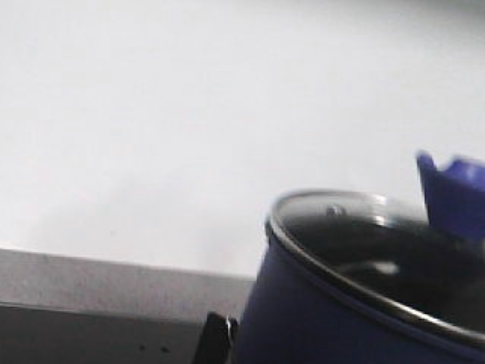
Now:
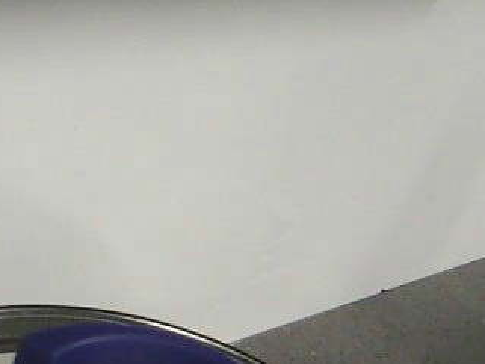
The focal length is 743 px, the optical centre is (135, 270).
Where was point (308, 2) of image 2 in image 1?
out of view
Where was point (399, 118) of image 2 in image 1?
[458, 119]
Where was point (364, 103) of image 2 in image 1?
[427, 94]
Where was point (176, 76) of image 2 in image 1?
[273, 19]
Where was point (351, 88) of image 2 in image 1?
[415, 77]
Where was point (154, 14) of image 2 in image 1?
out of view
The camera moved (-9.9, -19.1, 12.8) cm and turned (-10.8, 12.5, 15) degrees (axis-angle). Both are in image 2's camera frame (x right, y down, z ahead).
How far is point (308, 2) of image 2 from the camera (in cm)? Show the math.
In image 1: out of view, so can't triangulate
Depth ≈ 40.3 cm
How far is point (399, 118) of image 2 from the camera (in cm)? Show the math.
In image 1: (458, 119)
Lens distortion: small
Without the rotation = (458, 119) rotated by (10.8, -12.5, -15) degrees = (228, -79)
Shift in y = -79 - 118 = -197 px
Pixels from centre = -79 - 270 = -349 px
Depth = (focal length * move down - pixels from centre * move ahead) / shift = (743 * (-19.1) - (-349) * 12.8) / (-197) = (-14191.3 - (-4467.2)) / (-197) = -9724.1 / (-197) = 49.4 cm
